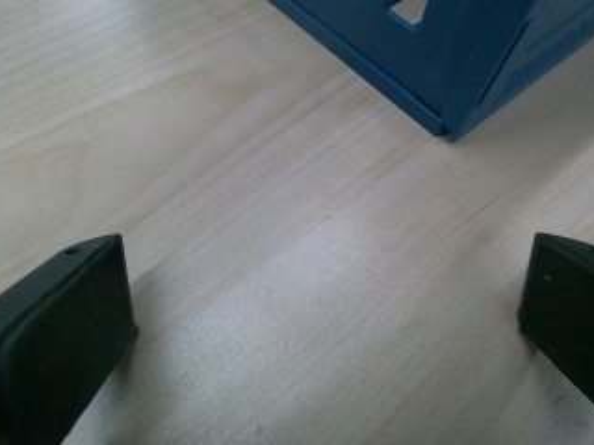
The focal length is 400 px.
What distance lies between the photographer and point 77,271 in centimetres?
6.8

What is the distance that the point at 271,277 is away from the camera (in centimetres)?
10.4

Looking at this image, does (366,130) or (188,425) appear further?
(366,130)

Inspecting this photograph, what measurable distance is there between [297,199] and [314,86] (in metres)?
0.04

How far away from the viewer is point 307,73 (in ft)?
0.44

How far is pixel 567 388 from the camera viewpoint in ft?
0.31

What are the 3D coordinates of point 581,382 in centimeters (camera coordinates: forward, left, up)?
(7.3, -5.1, -2.9)

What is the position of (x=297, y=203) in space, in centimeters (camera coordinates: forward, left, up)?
(11.3, 0.0, 0.5)

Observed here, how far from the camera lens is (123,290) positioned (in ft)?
0.27

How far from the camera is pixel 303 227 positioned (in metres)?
0.11

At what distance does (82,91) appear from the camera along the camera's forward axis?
0.13 m

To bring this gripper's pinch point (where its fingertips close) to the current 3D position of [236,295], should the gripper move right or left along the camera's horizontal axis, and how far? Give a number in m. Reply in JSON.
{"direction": "left", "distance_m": 0.021}

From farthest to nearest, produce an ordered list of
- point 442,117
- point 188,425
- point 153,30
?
point 153,30
point 442,117
point 188,425

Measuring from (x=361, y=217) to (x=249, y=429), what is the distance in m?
0.06

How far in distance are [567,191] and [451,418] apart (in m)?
0.07

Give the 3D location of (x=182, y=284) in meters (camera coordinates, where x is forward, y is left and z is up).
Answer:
(0.102, 0.029, -0.016)

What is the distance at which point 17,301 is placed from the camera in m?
0.06

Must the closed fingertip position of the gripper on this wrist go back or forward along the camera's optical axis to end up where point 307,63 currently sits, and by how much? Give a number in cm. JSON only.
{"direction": "forward", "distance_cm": 2.3}

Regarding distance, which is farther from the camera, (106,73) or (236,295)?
(106,73)

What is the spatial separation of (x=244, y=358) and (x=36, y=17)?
0.481ft

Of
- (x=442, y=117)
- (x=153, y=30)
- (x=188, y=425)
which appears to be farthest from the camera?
(x=153, y=30)

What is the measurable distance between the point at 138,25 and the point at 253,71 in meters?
0.05

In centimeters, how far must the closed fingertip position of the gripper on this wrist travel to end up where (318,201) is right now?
1.4

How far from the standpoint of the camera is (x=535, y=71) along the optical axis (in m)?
0.12

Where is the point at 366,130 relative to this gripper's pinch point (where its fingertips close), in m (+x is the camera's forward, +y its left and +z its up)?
(0.011, -0.015, 0.036)

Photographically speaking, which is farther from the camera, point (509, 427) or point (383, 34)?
point (383, 34)
